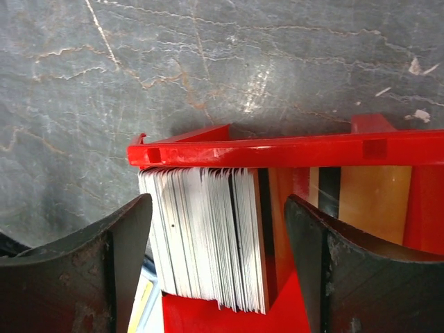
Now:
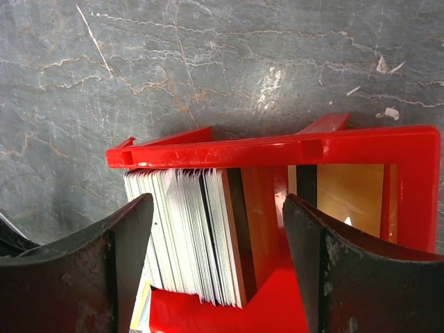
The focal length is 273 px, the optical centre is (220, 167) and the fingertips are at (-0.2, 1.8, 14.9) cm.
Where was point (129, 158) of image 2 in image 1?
[155, 155]
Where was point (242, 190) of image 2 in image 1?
[269, 191]
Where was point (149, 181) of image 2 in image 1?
[168, 180]
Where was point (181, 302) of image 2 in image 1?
[196, 308]
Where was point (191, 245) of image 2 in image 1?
[212, 249]
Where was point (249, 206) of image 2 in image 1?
[274, 208]
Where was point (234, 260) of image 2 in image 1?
[261, 264]
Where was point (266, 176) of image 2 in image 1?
[287, 177]
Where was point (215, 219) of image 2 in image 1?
[242, 221]
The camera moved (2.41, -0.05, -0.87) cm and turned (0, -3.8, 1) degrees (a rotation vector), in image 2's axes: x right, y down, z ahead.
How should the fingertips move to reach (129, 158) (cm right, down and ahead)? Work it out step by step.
In image 1: (155, 155)
Lens distortion: small
With the camera's turn undone = (155, 155) rotated by (0, 3.8, -1) degrees = (174, 156)
Shift in x = 174 − 129 = 45 px
Pixels from centre = 174 − 220 = -46 px
Depth = (focal length × move right − pixels from centre × move ahead) / shift = (273 × 2.41 − (-46) × (-0.87)) / 45 = (657.93 − 40.02) / 45 = 617.91 / 45 = 13.7 cm
Right of the camera = (x − centre x) × depth / focal length = (129 − 220) × 13.7 / 273 = -4.6 cm
Down from the camera = (y − centre y) × depth / focal length = (158 − 167) × 13.7 / 273 = -0.5 cm
Offset = (right, down, depth) − fingertips = (-4.6, -0.5, 13.7) − (-0.2, 1.8, 14.9) = (-4.4, -2.3, -1.2) cm
Between the fingers? no
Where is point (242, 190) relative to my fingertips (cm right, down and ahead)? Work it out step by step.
In image 1: (269, 191)
Lens distortion: small
With the camera's turn undone = (269, 191) rotated by (0, 3.8, -1) degrees = (288, 190)
Shift in x = 288 − 242 = 46 px
Pixels from centre = 288 − 220 = 68 px
Depth = (focal length × move right − pixels from centre × move ahead) / shift = (273 × 2.41 − 68 × (-0.87)) / 46 = (657.93 − (-59.16)) / 46 = 717.09 / 46 = 15.6 cm
Right of the camera = (x − centre x) × depth / focal length = (242 − 220) × 15.6 / 273 = 1.3 cm
Down from the camera = (y − centre y) × depth / focal length = (190 − 167) × 15.6 / 273 = 1.3 cm
Offset = (right, down, depth) − fingertips = (1.3, 1.3, 15.6) − (-0.2, 1.8, 14.9) = (1.5, -0.5, 0.7) cm
Between the fingers? maybe
